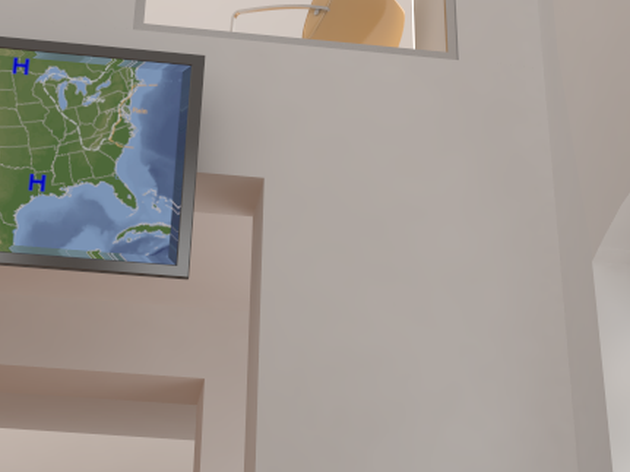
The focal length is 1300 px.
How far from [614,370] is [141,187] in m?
1.74

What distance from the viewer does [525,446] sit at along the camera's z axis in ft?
15.0

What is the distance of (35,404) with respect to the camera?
891cm

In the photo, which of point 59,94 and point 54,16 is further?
point 54,16

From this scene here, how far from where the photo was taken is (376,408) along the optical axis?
14.9 ft

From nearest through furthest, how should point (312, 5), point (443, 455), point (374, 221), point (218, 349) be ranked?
point (443, 455) → point (374, 221) → point (312, 5) → point (218, 349)

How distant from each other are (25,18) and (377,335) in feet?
5.97

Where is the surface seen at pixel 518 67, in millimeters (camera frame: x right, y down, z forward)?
(816, -678, 5225)

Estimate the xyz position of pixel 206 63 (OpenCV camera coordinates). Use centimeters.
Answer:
(-42, -67, 500)

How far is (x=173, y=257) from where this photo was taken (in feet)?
15.0

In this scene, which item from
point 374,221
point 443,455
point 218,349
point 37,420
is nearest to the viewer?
point 443,455

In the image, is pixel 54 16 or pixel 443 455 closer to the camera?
pixel 443 455

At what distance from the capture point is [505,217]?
194 inches

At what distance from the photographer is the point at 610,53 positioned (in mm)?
4526

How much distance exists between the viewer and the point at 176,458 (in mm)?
10847

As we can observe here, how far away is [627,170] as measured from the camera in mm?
4304

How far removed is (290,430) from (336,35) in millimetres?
1634

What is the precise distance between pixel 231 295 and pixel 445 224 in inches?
93.2

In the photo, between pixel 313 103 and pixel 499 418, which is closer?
pixel 499 418

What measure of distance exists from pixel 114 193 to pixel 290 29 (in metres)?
1.08

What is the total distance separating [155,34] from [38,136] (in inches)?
28.5

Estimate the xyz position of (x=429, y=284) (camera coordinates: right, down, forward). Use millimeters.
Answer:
(413, 173, 4772)

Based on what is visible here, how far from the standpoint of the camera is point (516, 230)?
4.92 m
